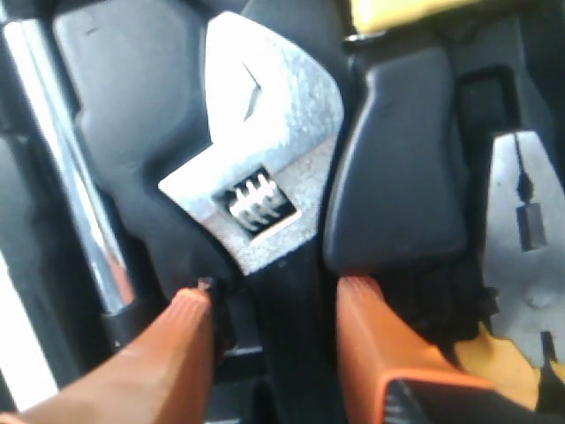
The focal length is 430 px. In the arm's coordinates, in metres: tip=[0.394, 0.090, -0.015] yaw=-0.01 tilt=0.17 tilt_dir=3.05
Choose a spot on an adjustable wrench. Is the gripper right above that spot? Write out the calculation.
Adjustable wrench: pixel (265, 169)
Going straight down, the gripper lands at: (279, 310)
Error right in the image ~ -0.003 m
Error up in the image ~ 0.043 m
Image right, in the arm's axes = (cos(yaw), sin(yaw)) = (cos(-0.01), sin(-0.01)) = (1.000, -0.010)
Image up, in the arm's axes = (-sin(yaw), cos(yaw)) = (0.010, 1.000)
Move = error right * image right + error up * image up = -0.003 * (1.000, -0.010) + 0.043 * (0.010, 1.000) = (-0.003, 0.043) m
New position = tip + move = (0.394, 0.090) + (-0.003, 0.043) = (0.391, 0.133) m
Distance to move = sqrt((-0.003)**2 + 0.043**2) = 0.043 m
Lined up (within 0.02 m)? 0.043 >= 0.02, so no
